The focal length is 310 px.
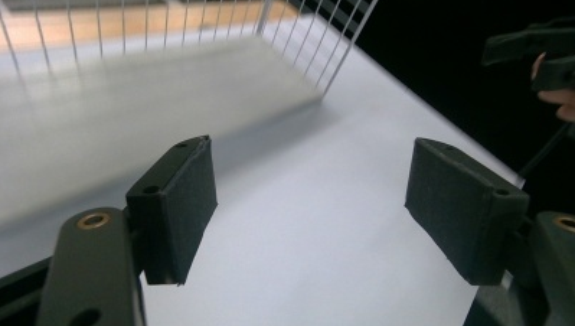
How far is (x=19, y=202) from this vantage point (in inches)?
8.92

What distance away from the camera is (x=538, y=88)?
0.795 ft

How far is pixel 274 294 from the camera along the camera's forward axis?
0.26 metres

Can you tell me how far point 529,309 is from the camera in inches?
2.56

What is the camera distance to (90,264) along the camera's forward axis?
2.22 inches

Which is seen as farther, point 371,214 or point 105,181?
point 371,214

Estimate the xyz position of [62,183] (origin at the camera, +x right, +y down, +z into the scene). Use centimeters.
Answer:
(-17.6, 1.6, 24.6)

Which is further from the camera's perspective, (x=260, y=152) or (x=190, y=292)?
(x=260, y=152)

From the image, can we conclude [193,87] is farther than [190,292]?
Yes

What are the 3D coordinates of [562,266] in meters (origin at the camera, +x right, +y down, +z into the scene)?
(0.050, 0.019, 0.055)

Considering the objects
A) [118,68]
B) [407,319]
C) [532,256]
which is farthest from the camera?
[118,68]

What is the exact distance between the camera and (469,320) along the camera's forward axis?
1.051ft

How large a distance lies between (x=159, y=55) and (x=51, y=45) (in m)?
0.11

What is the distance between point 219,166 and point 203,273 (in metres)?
0.11

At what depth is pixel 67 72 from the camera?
316 millimetres

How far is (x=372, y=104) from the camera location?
0.52 m

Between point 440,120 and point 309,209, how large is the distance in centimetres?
36.5

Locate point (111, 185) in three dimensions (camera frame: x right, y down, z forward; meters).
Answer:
(-0.149, 0.019, 0.266)

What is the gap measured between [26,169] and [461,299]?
16.39 inches

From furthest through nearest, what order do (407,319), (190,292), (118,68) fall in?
(118,68)
(407,319)
(190,292)

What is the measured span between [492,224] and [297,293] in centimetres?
21.9

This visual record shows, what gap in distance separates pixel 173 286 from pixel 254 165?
0.15 metres

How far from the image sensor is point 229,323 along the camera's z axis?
235 mm
